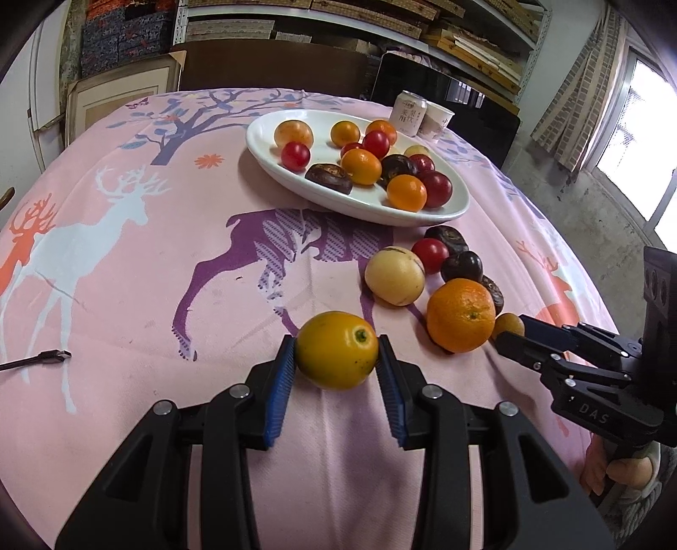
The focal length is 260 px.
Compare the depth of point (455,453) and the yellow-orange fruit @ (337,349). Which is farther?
the yellow-orange fruit @ (337,349)

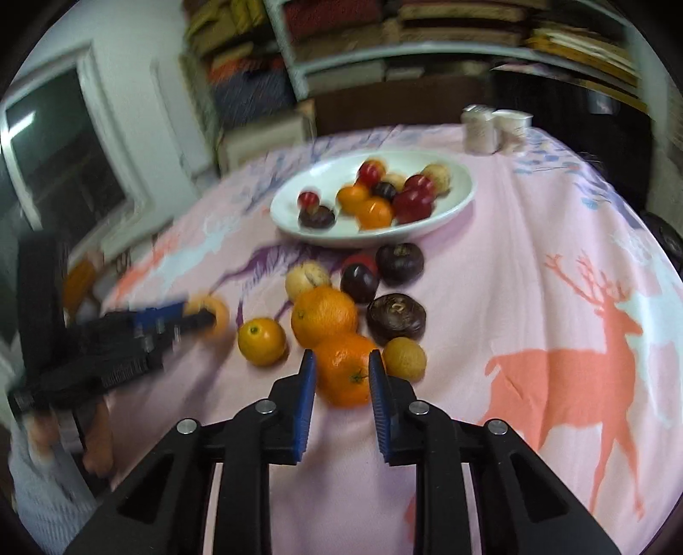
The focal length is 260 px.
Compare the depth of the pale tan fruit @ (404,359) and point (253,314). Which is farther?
point (253,314)

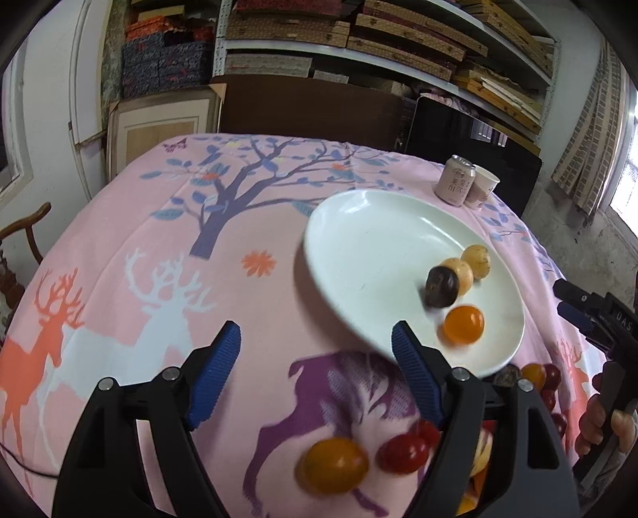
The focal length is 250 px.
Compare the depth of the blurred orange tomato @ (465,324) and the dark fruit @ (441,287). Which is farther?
the dark fruit

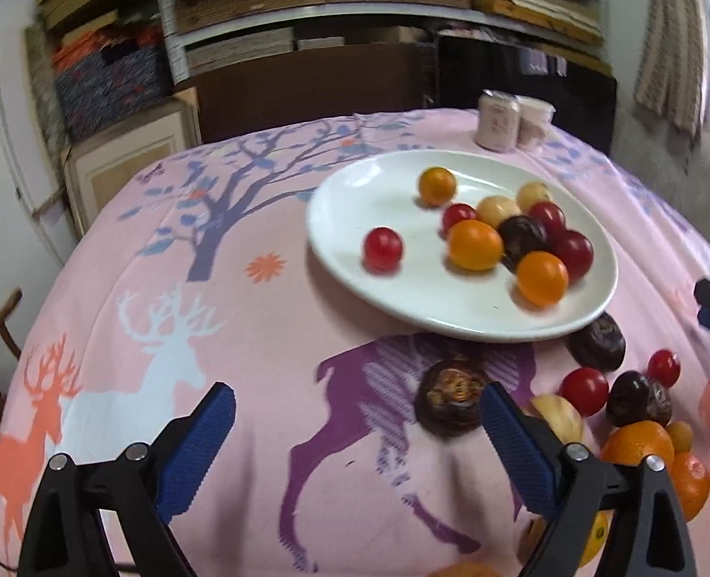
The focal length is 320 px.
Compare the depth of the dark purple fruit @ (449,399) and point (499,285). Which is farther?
point (499,285)

